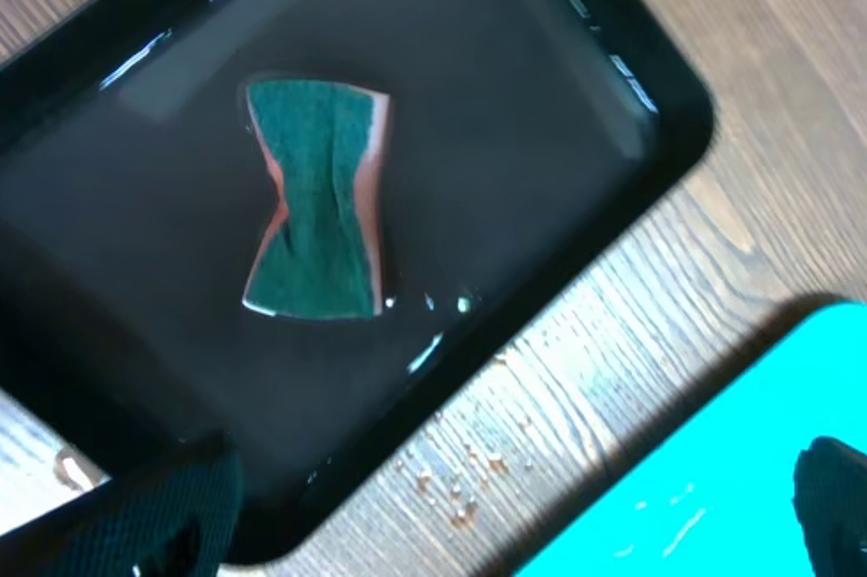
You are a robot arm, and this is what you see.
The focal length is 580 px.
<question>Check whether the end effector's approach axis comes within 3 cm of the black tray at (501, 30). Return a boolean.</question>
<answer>false</answer>
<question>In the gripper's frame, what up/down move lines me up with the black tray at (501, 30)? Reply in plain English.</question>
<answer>The up/down move of the end effector in its own frame that lines it up with the black tray at (501, 30) is 5.1 cm up.</answer>
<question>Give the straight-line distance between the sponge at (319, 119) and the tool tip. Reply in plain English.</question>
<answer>Measured at the fingertips, my distance to the sponge at (319, 119) is 16.4 cm.</answer>
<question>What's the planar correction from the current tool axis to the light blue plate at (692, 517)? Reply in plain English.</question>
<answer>In the end effector's frame, pointing the fingers straight at the light blue plate at (692, 517) calls for a shift of 9.3 cm to the right and 18.5 cm down.</answer>
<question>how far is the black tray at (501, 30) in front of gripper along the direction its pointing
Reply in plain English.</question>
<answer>Measured along the approach axis, the fingertips are short of the black tray at (501, 30) by 20.5 cm.</answer>
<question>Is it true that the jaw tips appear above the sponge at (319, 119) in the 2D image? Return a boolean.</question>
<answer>False.</answer>
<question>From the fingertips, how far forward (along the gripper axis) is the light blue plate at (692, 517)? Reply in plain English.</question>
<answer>Along where the gripper points, the separation between its tips and the light blue plate at (692, 517) is 14.3 cm.</answer>
